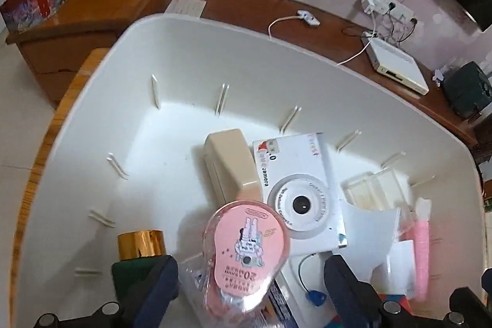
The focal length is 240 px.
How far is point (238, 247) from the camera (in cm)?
12.3
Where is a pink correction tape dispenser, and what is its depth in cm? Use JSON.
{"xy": [246, 240], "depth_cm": 12.5}
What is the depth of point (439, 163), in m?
0.192
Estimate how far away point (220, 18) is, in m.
0.632
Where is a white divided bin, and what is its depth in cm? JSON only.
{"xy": [192, 55], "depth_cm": 14.2}
